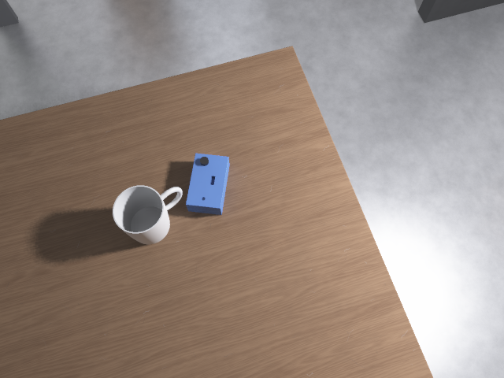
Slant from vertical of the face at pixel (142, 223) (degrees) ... 90 degrees
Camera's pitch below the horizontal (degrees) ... 68 degrees
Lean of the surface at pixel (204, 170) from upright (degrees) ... 90 degrees
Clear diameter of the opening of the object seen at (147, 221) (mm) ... 87 mm
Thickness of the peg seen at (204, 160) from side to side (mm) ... 17 mm
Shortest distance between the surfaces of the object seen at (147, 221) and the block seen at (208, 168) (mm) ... 10 mm
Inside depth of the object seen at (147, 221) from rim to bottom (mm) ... 94 mm
